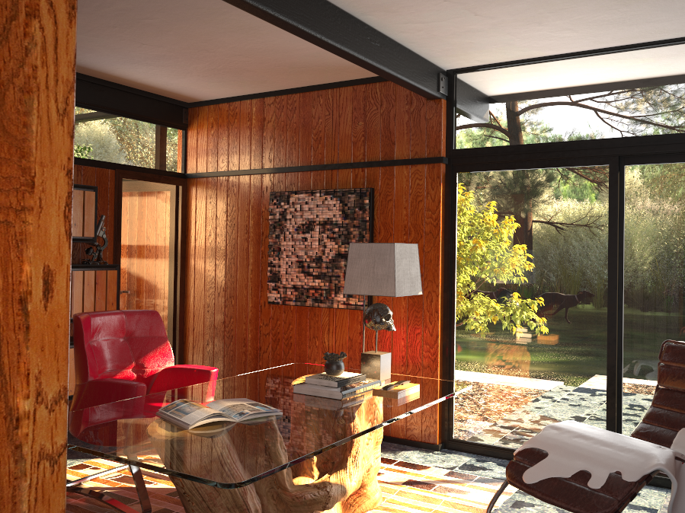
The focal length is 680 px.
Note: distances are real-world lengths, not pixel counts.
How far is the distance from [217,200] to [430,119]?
78.4 inches

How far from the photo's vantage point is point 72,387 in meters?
4.53

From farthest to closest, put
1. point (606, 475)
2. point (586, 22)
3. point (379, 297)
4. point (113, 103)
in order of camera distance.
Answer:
point (113, 103)
point (379, 297)
point (586, 22)
point (606, 475)

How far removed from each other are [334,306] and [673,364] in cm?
229

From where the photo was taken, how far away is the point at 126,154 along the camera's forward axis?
529cm

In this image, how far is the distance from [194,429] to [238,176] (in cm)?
322

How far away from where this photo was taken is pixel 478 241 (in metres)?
4.48

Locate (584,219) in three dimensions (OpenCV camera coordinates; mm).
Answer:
(1483, -226, 4114)

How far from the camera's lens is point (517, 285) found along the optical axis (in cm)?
434

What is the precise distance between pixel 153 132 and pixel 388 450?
3109 millimetres

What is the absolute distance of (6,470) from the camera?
2.75ft

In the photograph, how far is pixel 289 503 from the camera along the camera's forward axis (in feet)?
9.55

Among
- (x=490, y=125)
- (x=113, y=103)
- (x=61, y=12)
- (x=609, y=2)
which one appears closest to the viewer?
(x=61, y=12)

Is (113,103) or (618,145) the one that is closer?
(618,145)

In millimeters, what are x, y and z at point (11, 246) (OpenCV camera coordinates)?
(-407, -12, 837)

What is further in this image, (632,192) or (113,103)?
(113,103)

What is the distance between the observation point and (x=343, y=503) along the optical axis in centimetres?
339

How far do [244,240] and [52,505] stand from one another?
460cm

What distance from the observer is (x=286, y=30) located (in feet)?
10.5

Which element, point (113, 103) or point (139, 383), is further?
point (113, 103)

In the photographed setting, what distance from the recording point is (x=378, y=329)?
360 cm

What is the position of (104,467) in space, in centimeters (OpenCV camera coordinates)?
(-143, 126, 409)

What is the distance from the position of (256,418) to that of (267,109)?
10.4 ft
